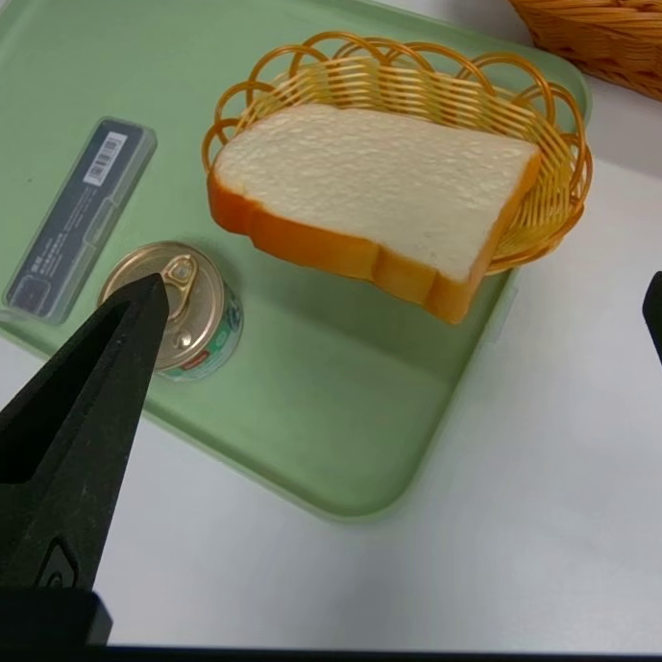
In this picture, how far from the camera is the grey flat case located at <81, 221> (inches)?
about 13.7 in
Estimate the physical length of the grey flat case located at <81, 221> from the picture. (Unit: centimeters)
about 12.6 cm
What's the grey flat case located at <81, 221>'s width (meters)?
about 0.037 m
